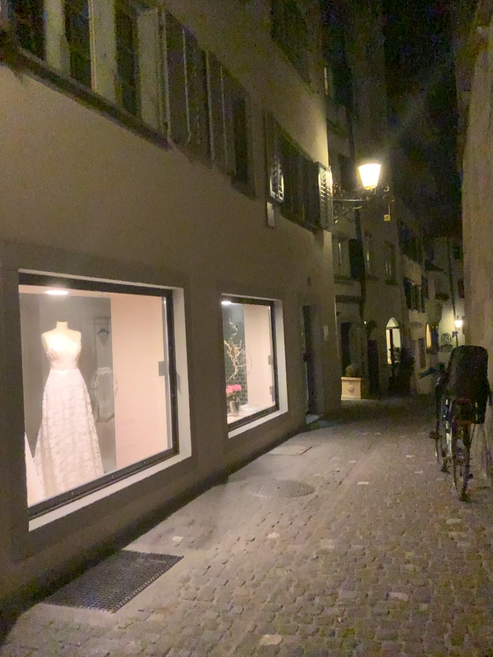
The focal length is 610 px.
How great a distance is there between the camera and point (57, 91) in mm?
4340

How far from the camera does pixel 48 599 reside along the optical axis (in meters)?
3.68

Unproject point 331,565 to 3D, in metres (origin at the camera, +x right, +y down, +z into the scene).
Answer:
(0.54, 1.51, 3.92)

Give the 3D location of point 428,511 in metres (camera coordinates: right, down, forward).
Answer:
(1.46, 1.46, 4.93)

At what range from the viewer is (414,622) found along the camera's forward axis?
10.2 ft

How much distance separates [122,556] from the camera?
170 inches

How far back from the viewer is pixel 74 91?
455cm

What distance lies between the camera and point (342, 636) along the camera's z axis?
3.05m

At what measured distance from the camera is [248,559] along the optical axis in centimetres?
410

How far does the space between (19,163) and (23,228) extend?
1.41 ft

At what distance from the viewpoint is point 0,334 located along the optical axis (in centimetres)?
365

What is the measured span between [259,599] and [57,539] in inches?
59.1

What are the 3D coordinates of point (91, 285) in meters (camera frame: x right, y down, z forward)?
(-1.21, -0.34, 4.72)

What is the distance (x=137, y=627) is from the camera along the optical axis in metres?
3.30

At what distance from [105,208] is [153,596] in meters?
2.92

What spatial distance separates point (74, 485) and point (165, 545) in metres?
0.84
